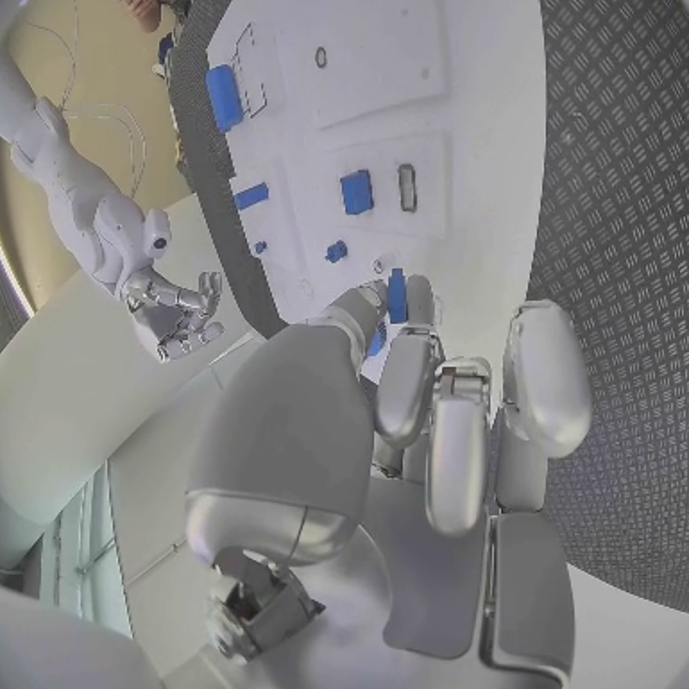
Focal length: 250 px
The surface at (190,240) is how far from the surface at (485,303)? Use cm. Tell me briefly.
Roughly 161.7 centimetres in a straight line.
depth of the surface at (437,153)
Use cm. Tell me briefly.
That's 11.2 centimetres.
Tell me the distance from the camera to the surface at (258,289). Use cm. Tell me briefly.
It's about 48.9 centimetres away.
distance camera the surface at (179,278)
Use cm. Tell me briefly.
I'd estimate 129.5 centimetres.
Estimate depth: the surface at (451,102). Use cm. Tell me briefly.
Looks like 9.2 centimetres.
